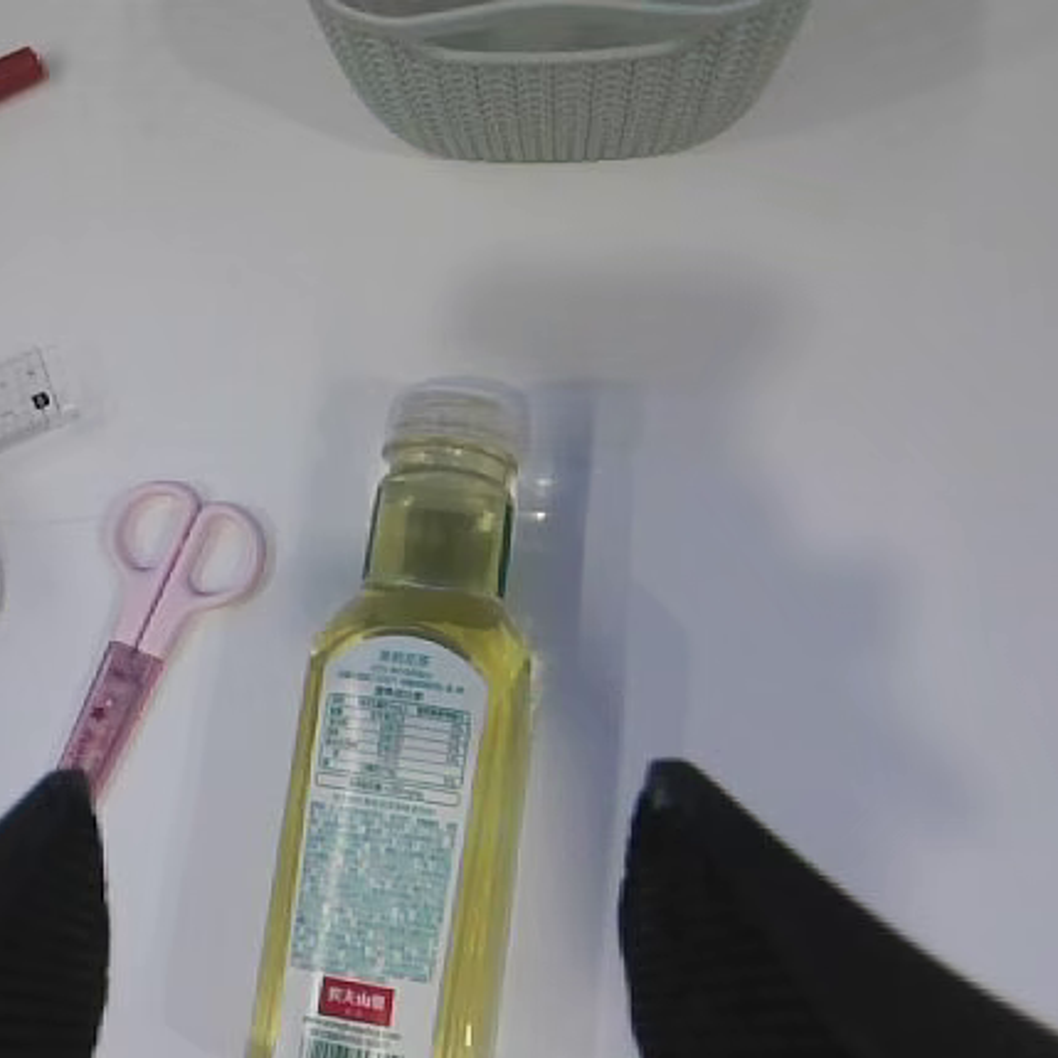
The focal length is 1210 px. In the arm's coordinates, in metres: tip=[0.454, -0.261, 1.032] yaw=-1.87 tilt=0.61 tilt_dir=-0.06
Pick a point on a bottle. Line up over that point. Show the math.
Bottle: pixel (403, 817)
Where the gripper would land: (465, 771)
Offset right in the picture: about -0.015 m
Offset up in the picture: about -0.011 m
Picture right, in the arm's axes = (cos(yaw), sin(yaw)) = (cos(-1.87), sin(-1.87)) = (-0.295, -0.956)
Picture up, in the arm's axes = (-sin(yaw), cos(yaw)) = (0.956, -0.295)
Move = offset right * picture right + offset up * picture up = -0.015 * (-0.295, -0.956) + (-0.011) * (0.956, -0.295) = (-0.006, 0.018) m
Target = tip + move = (0.454, -0.261) + (-0.006, 0.018) = (0.448, -0.243) m
Length of the move = sqrt((-0.006)^2 + 0.018^2) = 0.019 m
Lined up to begin with (within 0.02 m)? 0.019 < 0.02, so yes
